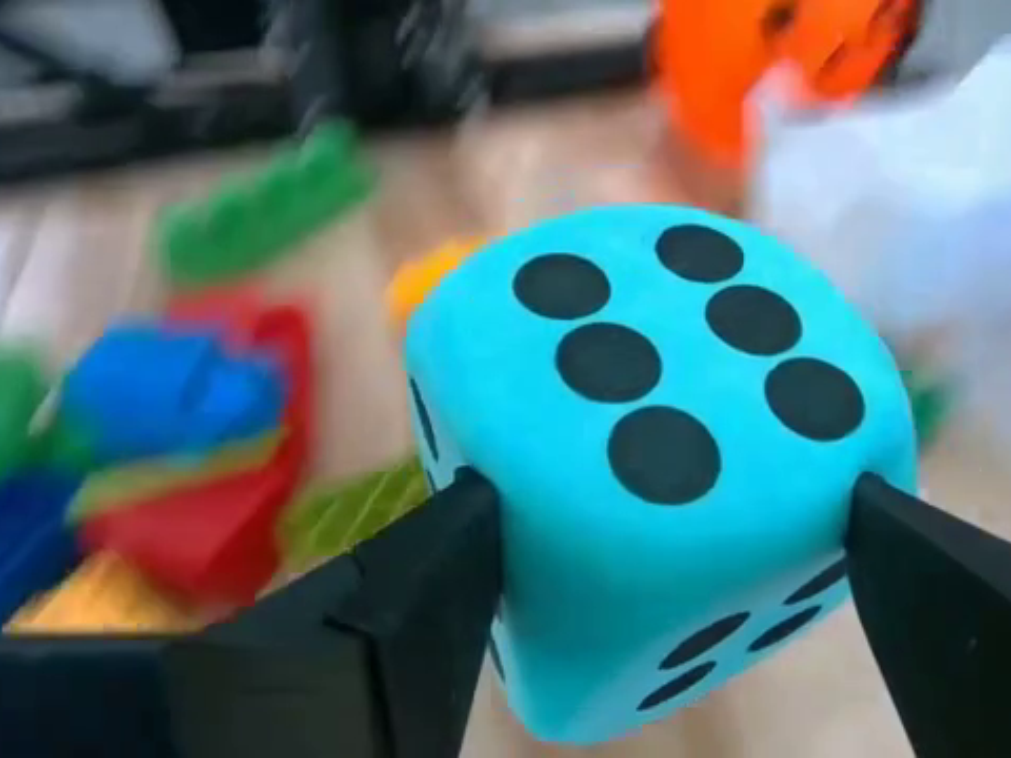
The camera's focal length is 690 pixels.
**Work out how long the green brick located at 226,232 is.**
0.124 m

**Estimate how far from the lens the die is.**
0.105 m

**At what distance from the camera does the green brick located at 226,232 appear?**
0.352 m

